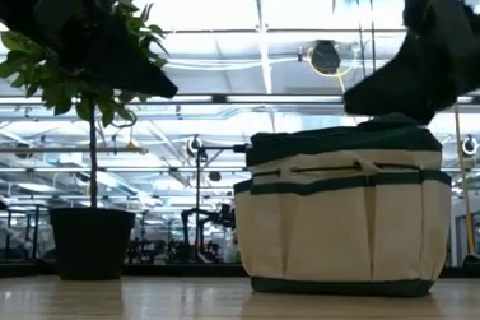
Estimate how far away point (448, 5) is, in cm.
31.1
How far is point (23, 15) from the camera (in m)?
0.333
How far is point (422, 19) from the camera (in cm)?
41.5
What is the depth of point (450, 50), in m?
0.312
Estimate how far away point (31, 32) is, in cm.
34.3
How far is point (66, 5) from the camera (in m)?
0.278
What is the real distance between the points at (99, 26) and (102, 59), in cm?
2.7
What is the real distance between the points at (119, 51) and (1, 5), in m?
0.090
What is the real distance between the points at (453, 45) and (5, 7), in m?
0.349
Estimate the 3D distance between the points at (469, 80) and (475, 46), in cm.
3.0
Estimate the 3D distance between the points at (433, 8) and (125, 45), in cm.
25.2
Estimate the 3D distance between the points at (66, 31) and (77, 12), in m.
0.024
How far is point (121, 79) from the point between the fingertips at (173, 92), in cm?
4.7
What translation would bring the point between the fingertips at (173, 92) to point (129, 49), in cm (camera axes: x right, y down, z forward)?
-3.1, -2.9, -3.0
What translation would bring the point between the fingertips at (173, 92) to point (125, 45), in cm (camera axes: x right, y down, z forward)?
-3.3, -3.1, -3.2
